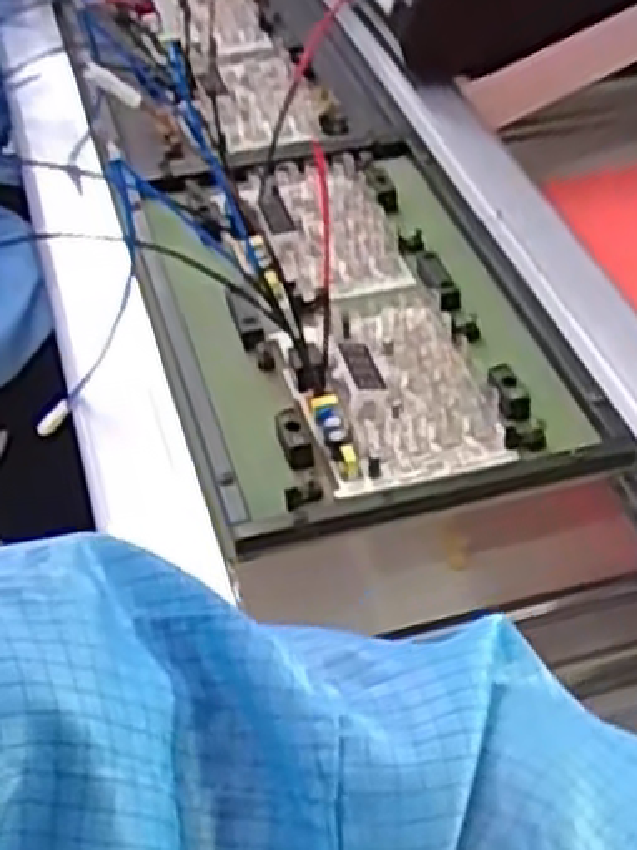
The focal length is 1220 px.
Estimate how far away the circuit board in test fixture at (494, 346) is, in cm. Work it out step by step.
Edge pixels: (207, 461), (558, 377)
Actual size ≈ 19.9 cm
Size in the image = √((558 - 207)² + (461 - 377)²) = 361 px
Depth = focal length · actual size / size in the image = 1220 · 19.9 / 361 = 67.3 cm
